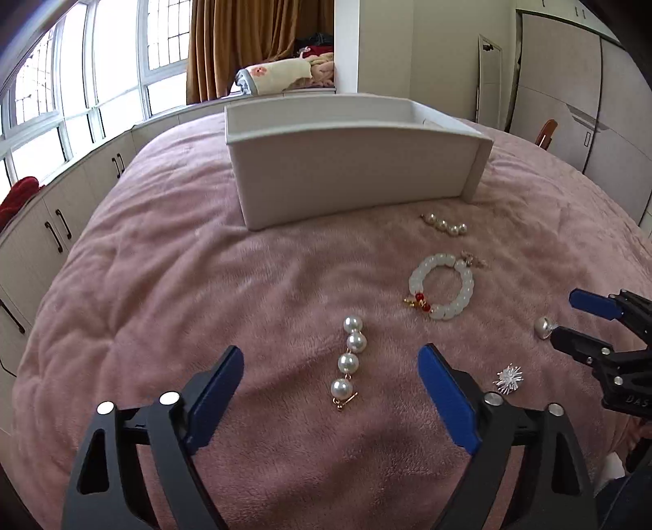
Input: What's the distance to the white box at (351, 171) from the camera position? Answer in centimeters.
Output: 21.5 cm
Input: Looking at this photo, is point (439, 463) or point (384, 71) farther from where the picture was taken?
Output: point (384, 71)
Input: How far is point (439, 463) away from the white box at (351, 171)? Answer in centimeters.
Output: 23.3 cm
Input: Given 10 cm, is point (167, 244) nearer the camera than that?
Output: no
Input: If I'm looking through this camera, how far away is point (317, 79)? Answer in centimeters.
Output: 131.9 cm
